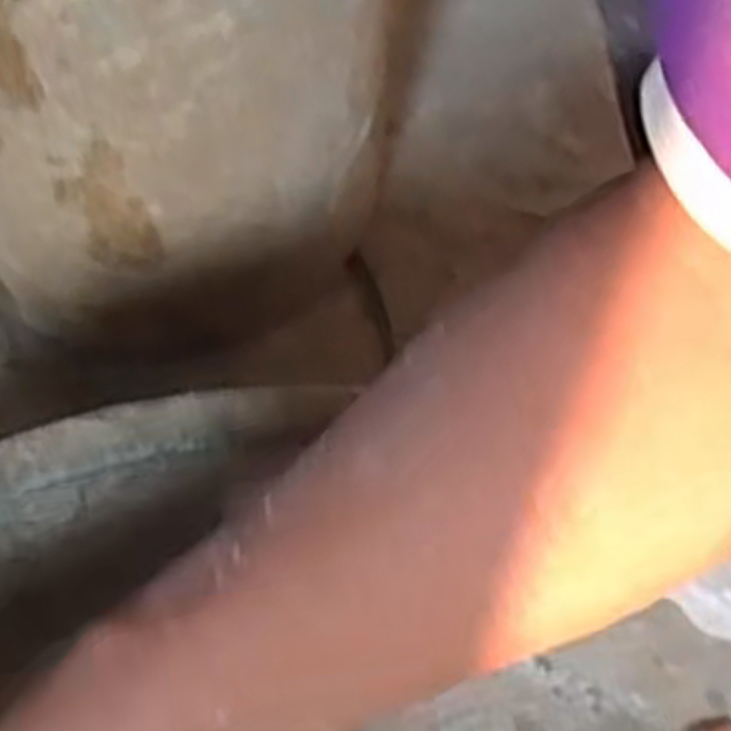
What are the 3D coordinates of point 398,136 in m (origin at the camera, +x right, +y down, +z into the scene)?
(0.021, -0.143, 0.814)

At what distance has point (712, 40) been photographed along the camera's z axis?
0.276m

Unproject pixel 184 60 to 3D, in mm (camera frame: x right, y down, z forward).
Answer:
(-72, -122, 515)

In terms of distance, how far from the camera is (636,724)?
0.521 metres

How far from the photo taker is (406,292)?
785mm

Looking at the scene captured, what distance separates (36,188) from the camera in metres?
0.592

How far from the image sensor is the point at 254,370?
76.9 cm

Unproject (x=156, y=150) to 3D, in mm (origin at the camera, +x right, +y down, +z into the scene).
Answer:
(-91, -94, 569)

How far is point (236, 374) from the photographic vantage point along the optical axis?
765mm

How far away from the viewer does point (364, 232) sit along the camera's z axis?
764 millimetres

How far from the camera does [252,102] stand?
22.27 inches

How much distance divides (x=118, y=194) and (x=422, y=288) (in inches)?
9.68

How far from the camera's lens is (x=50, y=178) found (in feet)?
1.899
